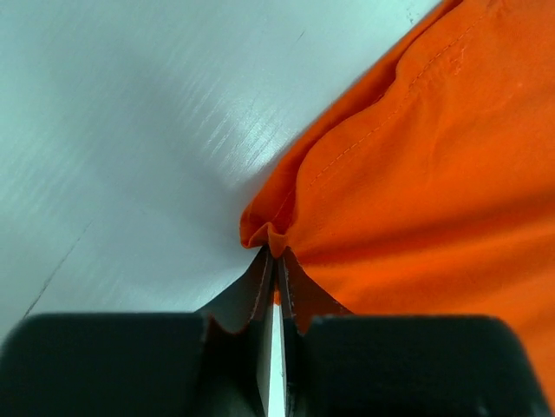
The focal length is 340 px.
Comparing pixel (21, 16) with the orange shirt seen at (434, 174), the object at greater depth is the orange shirt seen at (434, 174).
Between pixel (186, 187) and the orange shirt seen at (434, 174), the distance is 10.8 centimeters.
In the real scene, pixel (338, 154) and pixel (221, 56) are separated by 5.9 centimeters, point to point.
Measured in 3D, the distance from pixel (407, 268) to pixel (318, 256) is 4.6 centimeters.
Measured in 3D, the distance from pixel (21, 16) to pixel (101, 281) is 9.6 centimeters.
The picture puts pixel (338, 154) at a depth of 14.3 centimeters.
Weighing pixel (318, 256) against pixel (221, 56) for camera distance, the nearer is pixel (221, 56).
